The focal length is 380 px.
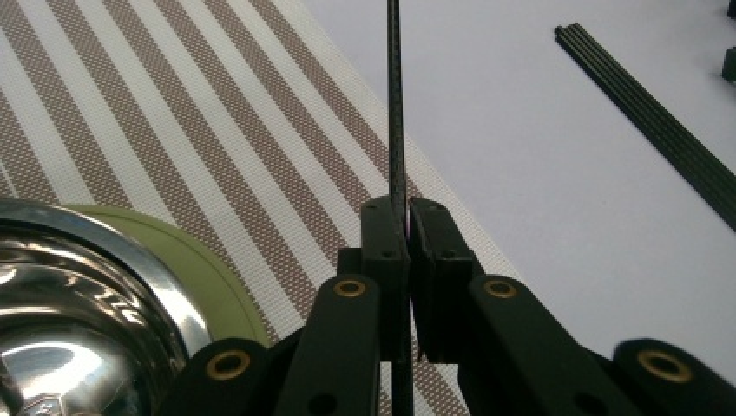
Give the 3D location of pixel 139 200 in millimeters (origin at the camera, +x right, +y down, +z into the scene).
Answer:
(-98, -3, 160)

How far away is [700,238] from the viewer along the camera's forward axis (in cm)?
20.8

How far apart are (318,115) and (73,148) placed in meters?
0.11

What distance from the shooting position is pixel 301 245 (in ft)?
0.54

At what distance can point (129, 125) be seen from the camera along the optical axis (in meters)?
0.17

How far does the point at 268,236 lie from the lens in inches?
6.46

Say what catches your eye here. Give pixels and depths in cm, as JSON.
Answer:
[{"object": "rod", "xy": [396, 104], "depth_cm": 12.2}, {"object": "shiny steel bowl", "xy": [78, 286], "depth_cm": 11.7}, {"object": "green plate", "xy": [203, 281], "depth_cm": 14.7}]

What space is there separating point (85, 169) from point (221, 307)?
0.09 meters

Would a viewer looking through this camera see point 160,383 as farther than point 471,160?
No

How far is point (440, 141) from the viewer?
0.657ft

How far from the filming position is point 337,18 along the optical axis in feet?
0.72

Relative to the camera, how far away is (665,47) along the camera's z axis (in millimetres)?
267

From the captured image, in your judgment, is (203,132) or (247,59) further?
(247,59)

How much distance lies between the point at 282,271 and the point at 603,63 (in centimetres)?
23.9

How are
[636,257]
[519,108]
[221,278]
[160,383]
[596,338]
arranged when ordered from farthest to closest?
[519,108], [636,257], [596,338], [221,278], [160,383]

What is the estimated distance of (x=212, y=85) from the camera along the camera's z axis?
18.8 centimetres

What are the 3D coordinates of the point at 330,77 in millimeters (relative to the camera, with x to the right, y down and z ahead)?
(-20, -71, 203)

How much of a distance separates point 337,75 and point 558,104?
133mm
